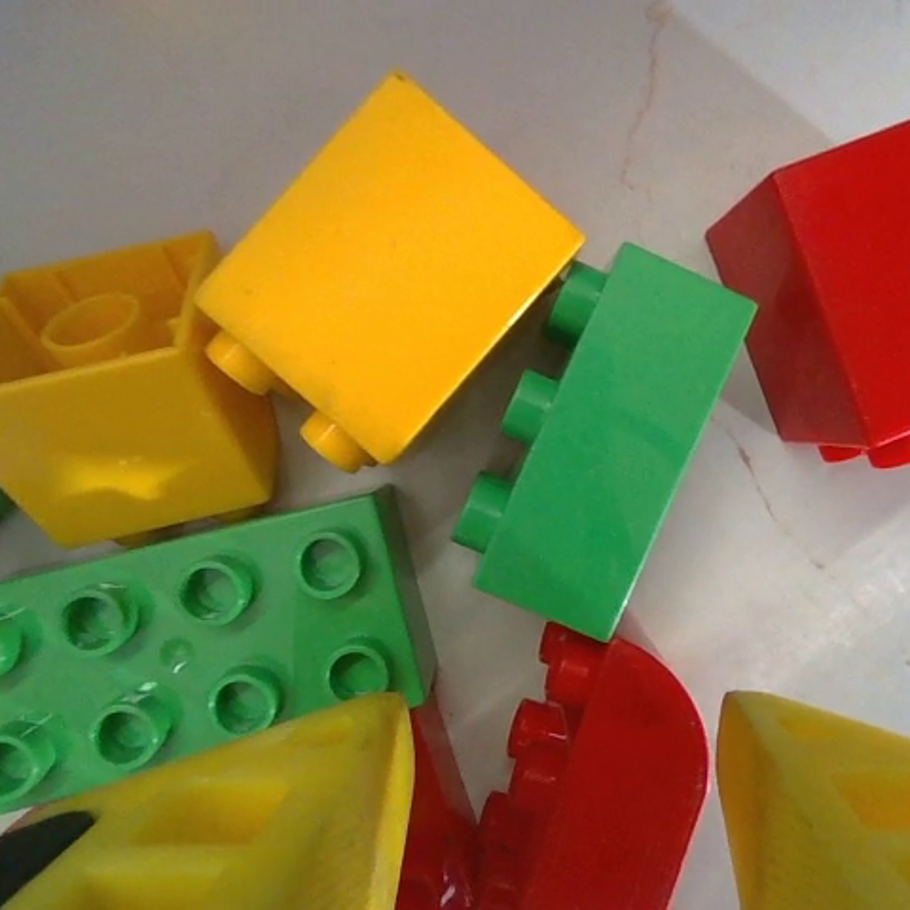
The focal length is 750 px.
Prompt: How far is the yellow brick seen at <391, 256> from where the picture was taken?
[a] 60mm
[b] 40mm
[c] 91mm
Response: c

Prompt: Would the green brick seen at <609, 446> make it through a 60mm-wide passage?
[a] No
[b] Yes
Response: b

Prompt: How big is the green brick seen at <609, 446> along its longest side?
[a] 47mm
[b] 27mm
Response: a

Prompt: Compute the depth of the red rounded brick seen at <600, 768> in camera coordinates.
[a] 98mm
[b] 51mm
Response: a

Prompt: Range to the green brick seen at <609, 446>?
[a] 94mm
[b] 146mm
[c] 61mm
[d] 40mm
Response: a

